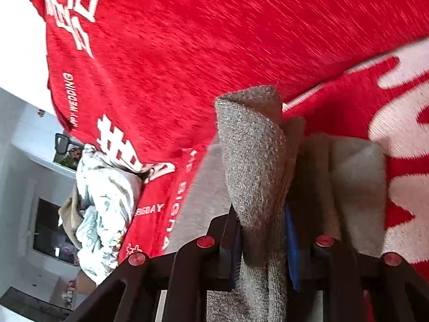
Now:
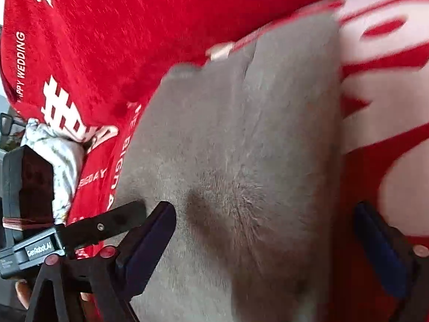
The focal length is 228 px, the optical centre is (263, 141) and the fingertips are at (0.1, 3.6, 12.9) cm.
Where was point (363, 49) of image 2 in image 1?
[414, 139]
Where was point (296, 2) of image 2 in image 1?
[344, 65]
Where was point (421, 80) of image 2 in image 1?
out of view
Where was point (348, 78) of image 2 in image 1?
[398, 180]
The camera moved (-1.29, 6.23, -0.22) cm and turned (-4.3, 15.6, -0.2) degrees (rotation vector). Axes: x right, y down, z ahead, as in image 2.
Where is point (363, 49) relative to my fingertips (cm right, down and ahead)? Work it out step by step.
Same point in image 1: (414, 139)
Lens distortion: too large to triangulate
Depth ~ 16.1 cm
Right of the camera ~ 8.1 cm
Down from the camera ~ -7.4 cm
From the fingertips = (right, down, depth) - fingertips = (8.1, -7.4, 16.1) - (0.1, 3.6, 12.9) = (8.0, -11.0, 3.2) cm
Would the fingertips close on that exact spot? no
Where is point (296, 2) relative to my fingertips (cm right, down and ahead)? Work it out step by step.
Same point in image 1: (344, 65)
Lens distortion: too large to triangulate
Depth ~ 21.0 cm
Right of the camera ~ 3.5 cm
Down from the camera ~ -15.0 cm
From the fingertips = (right, down, depth) - fingertips = (3.5, -15.0, 21.0) - (0.1, 3.6, 12.9) = (3.4, -18.6, 8.1) cm
Would the fingertips close on that exact spot? no
